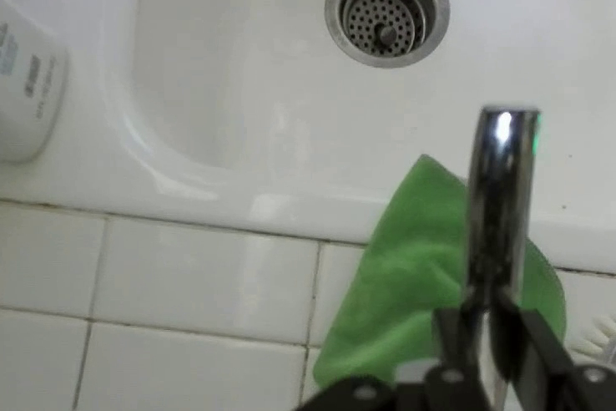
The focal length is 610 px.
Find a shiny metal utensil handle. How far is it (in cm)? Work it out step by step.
Location: (508, 124)
Edge pixels: (466, 255), (522, 261)
Size in the image = √((522 − 466)² + (261 − 255)²) = 56 px
Real size ≈ 1.6 cm
Depth = focal length × real size ÷ size in the image = 610 × 1.6 ÷ 56 = 17.4 cm
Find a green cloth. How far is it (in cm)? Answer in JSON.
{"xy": [412, 265], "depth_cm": 30.4}
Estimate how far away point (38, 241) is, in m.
0.317
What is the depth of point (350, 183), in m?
0.519
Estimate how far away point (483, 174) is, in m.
0.164
